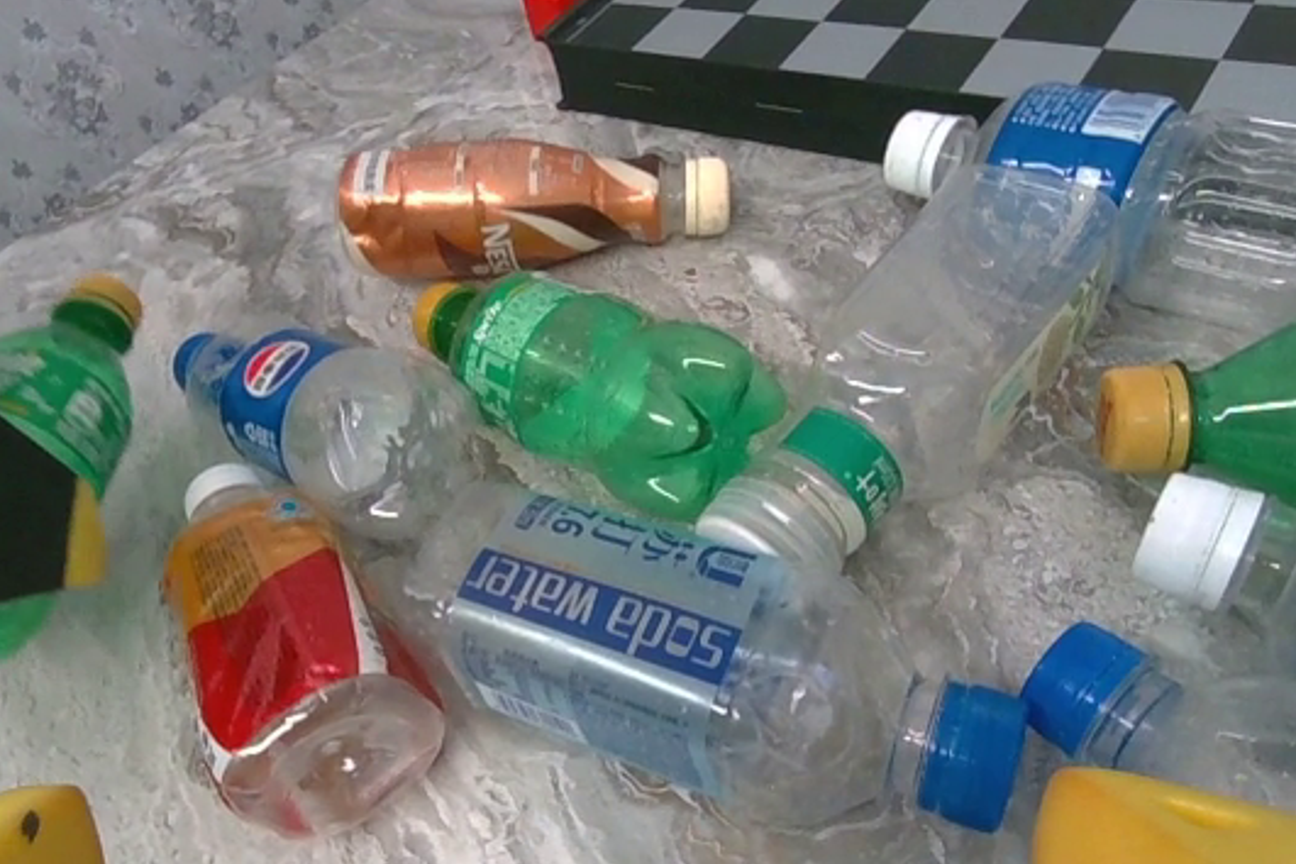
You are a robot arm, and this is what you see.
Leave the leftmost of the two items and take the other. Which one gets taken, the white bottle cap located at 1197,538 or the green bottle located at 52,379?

the white bottle cap

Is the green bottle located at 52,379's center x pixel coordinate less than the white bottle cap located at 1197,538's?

yes

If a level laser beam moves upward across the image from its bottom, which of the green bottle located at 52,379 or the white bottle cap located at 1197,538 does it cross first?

the white bottle cap

